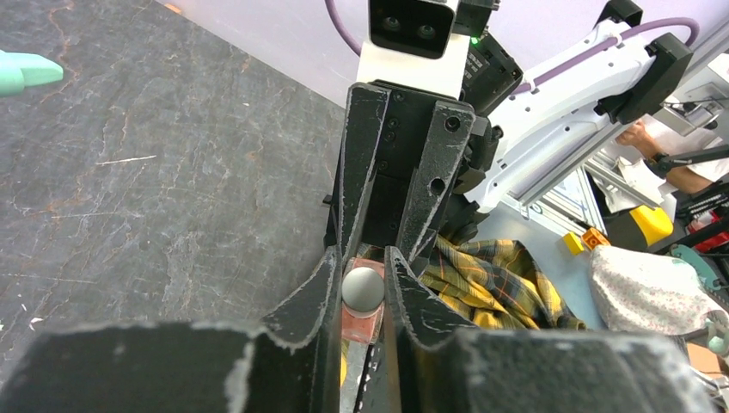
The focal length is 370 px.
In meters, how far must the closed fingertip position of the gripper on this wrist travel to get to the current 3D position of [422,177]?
0.061

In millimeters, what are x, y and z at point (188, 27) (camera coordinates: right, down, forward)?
(-354, -351, 717)

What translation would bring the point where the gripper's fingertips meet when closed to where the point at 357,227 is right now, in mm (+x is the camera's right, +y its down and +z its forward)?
(-5, -8, 37)

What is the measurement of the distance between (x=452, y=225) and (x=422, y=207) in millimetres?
351

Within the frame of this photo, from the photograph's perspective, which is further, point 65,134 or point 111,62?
point 111,62

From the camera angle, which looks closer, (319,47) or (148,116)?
(148,116)

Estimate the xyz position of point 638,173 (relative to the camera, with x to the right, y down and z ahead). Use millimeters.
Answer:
(929, -118, 1278)

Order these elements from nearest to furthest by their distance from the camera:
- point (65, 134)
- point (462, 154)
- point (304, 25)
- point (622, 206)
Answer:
point (462, 154), point (65, 134), point (304, 25), point (622, 206)

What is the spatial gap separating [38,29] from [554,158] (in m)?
0.954

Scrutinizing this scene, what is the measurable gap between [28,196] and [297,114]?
16.53 inches

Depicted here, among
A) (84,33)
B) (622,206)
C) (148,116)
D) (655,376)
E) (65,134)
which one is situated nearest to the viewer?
(655,376)

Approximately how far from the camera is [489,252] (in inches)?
23.38

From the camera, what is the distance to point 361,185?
19.1cm

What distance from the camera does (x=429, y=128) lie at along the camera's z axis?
19.1 centimetres

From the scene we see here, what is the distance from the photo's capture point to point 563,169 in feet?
2.670

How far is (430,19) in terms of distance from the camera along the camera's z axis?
0.595ft

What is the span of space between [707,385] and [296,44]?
3.524 feet

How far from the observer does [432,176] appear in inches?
7.53

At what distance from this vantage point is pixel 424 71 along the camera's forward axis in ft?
0.681

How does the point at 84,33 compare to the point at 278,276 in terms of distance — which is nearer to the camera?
the point at 278,276

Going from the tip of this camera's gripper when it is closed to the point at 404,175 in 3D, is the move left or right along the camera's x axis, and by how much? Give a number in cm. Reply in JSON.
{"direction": "right", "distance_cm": 2.2}

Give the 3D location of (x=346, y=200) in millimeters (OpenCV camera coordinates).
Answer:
(-12, -4, 189)

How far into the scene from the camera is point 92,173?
0.455m

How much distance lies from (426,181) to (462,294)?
0.402 m

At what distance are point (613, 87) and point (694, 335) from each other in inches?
23.36

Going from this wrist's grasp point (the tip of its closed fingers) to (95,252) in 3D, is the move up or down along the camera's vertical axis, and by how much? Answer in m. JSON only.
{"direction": "down", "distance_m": 0.031}

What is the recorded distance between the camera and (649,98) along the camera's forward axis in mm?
402
